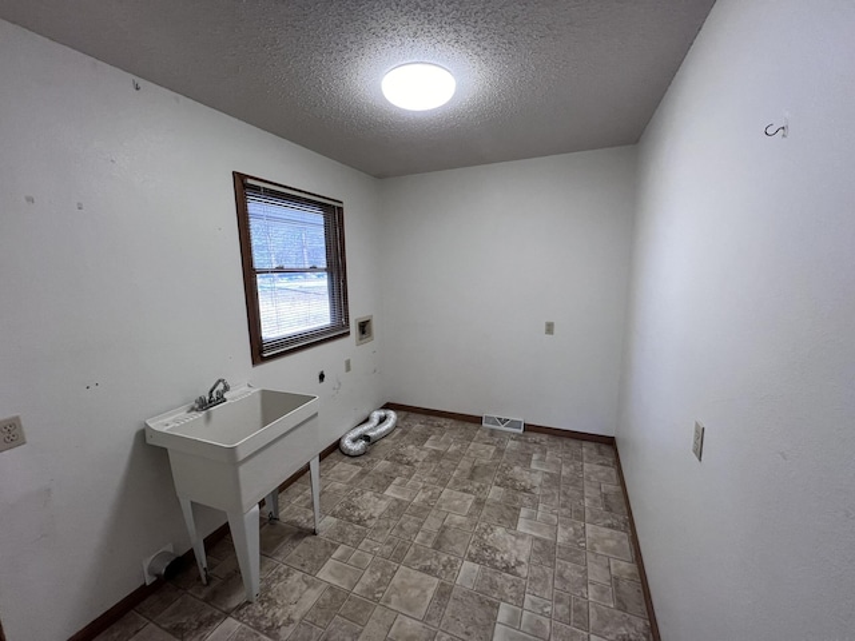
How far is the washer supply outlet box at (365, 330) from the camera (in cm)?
329.7
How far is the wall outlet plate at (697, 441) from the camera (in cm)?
112.4
